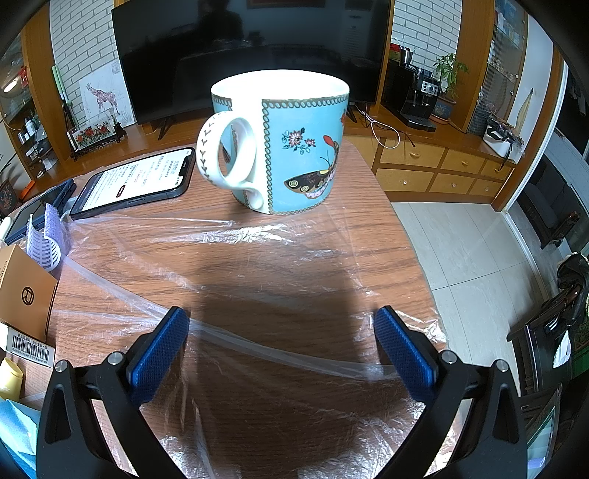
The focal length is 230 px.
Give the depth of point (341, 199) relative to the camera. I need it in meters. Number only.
0.164
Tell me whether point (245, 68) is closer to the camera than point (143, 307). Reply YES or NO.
NO
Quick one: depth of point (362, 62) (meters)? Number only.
0.748
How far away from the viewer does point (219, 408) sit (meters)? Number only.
0.085
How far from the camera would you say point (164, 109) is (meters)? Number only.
0.838
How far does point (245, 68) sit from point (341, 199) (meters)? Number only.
0.986
